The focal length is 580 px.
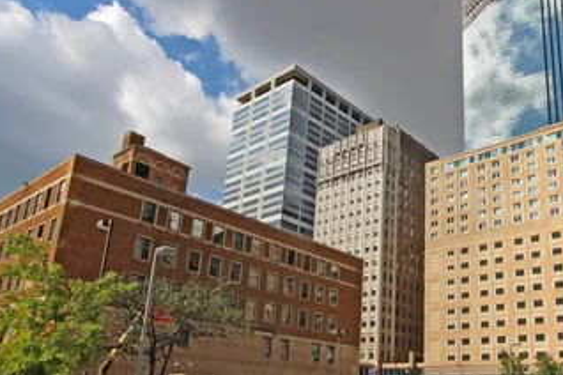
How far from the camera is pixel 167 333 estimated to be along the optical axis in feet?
107

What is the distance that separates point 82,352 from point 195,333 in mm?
12710

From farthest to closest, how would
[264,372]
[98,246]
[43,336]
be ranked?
1. [264,372]
2. [98,246]
3. [43,336]

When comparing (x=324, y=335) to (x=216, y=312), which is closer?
(x=216, y=312)

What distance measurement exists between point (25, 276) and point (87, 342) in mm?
3024

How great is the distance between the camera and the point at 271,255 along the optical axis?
201ft

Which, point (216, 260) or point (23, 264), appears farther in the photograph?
point (216, 260)

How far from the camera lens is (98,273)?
4819cm

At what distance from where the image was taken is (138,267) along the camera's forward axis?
166ft

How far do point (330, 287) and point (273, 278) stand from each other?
29.8ft

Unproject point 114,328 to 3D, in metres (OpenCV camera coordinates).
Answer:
(-10.43, 9.01, 39.54)

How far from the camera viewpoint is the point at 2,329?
66.5ft

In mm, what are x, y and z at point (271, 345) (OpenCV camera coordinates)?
(-702, 15725, 58677)

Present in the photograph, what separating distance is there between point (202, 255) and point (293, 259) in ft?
38.9

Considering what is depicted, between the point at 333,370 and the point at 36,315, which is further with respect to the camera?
the point at 333,370

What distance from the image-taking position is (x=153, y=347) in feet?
100

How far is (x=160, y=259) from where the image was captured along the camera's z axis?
5213 centimetres

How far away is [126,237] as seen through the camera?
50.2 m

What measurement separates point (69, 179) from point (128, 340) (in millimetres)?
18326

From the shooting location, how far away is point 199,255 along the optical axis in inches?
2165

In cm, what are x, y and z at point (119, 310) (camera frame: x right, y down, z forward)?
(-966, 753, 3774)

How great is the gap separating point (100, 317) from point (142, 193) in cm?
2804

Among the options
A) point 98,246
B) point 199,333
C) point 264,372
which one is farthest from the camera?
point 264,372
